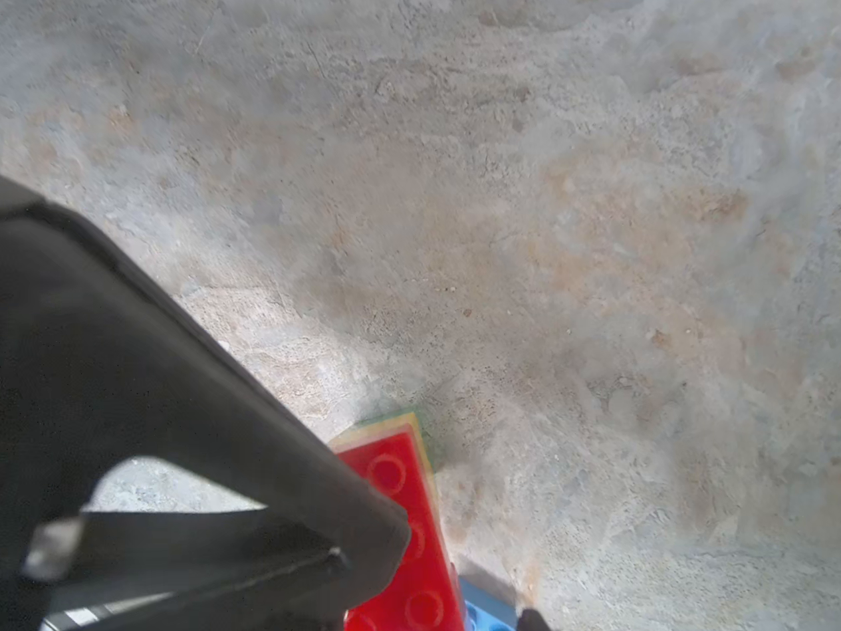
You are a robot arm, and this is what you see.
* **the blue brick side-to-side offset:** right 25 millimeters
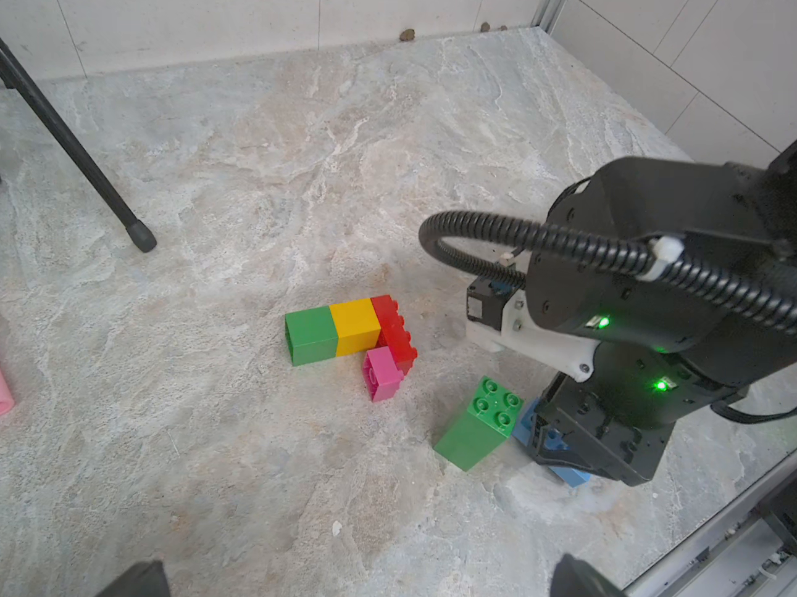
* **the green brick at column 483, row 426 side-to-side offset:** right 80 millimeters
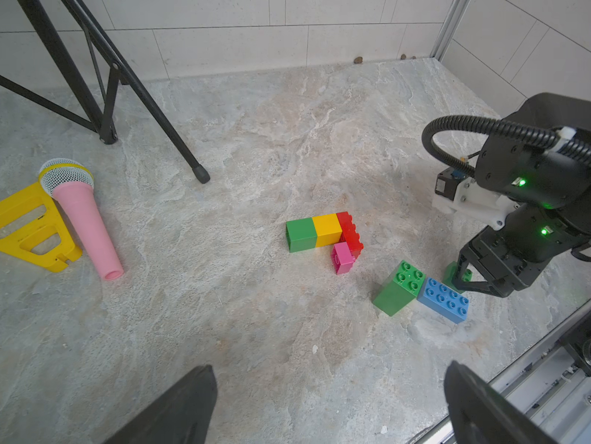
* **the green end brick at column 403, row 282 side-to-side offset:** right 82 millimeters
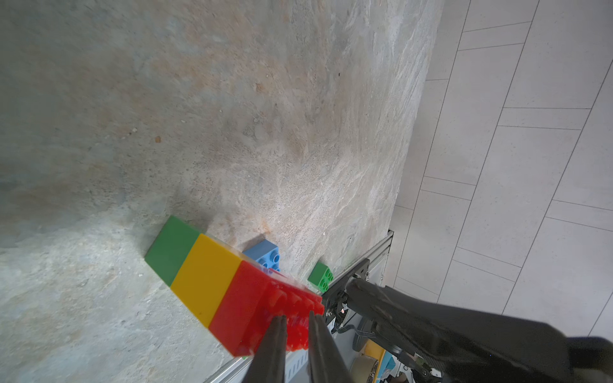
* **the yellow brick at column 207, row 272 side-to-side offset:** left 46 millimeters
